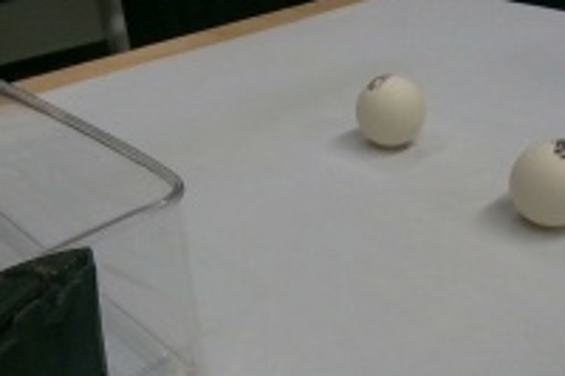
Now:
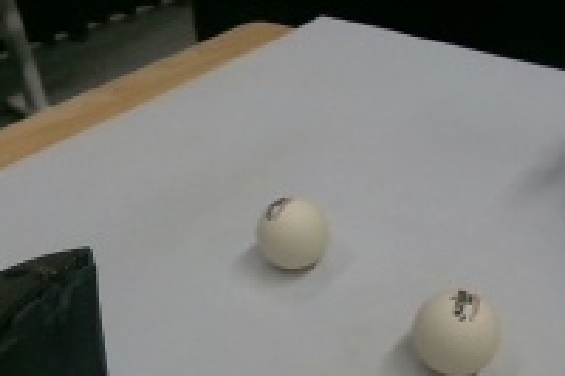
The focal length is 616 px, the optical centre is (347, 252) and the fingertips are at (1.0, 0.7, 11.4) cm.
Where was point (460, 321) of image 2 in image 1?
[561, 159]
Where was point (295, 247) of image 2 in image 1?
[393, 117]
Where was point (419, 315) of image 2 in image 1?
[517, 163]
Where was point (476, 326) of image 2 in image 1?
out of view
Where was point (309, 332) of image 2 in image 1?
[404, 191]
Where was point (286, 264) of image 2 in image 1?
[384, 140]
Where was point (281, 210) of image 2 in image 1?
[382, 83]
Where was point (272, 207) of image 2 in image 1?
[374, 81]
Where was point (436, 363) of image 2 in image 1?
[532, 211]
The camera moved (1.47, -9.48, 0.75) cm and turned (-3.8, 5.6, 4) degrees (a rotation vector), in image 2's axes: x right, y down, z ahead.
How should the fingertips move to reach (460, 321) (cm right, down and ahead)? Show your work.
Same point in image 1: (561, 159)
Lens distortion: small
Without the rotation = (561, 159) rotated by (3.8, -5.6, -4) degrees = (490, 107)
Shift in y = 107 - 321 = -214 px
Pixels from centre = 107 - 252 = -145 px
Depth = (focal length × move down - pixels from centre × move ahead) / shift = (616 × (-9.48) - (-145) × 0.75) / (-214) = (-5839.68 - (-108.75)) / (-214) = -5730.93 / (-214) = 26.8 cm
Right of the camera = (x - centre x) × depth / focal length = (460 - 347) × 26.8 / 616 = 4.9 cm
Down from the camera = (y - centre y) × depth / focal length = (321 - 252) × 26.8 / 616 = 3.0 cm
Offset = (right, down, depth) - fingertips = (4.9, 3.0, 26.8) - (1.0, 0.7, 11.4) = (3.9, 2.3, 15.4) cm
Would the fingertips close on that exact spot? no
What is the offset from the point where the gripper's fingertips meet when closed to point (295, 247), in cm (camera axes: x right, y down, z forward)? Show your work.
Same point in image 1: (393, 117)
Lens distortion: small
Without the rotation = (393, 117) rotated by (3.8, -5.6, -4) degrees = (322, 73)
Shift in y = 73 - 247 = -174 px
Pixels from centre = 73 - 252 = -179 px
Depth = (focal length × move down - pixels from centre × move ahead) / shift = (616 × (-9.48) - (-179) × 0.75) / (-174) = (-5839.68 - (-134.25)) / (-174) = -5705.43 / (-174) = 32.8 cm
Right of the camera = (x - centre x) × depth / focal length = (295 - 347) × 32.8 / 616 = -2.8 cm
Down from the camera = (y - centre y) × depth / focal length = (247 - 252) × 32.8 / 616 = -0.3 cm
Offset = (right, down, depth) - fingertips = (-2.8, -0.3, 32.8) - (1.0, 0.7, 11.4) = (-3.8, -1.0, 21.4) cm
Would the fingertips close on that exact spot? no
